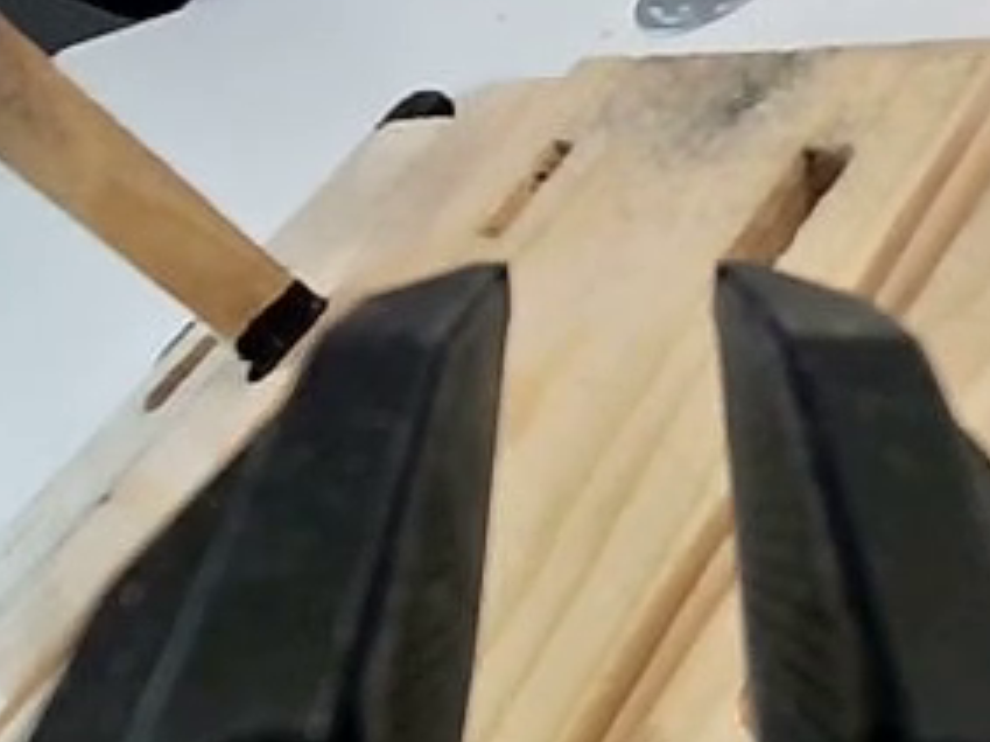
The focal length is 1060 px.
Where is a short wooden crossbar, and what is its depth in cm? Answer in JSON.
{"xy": [113, 173], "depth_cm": 24.6}
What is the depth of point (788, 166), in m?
0.22
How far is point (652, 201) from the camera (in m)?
0.23
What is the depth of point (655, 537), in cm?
16.5
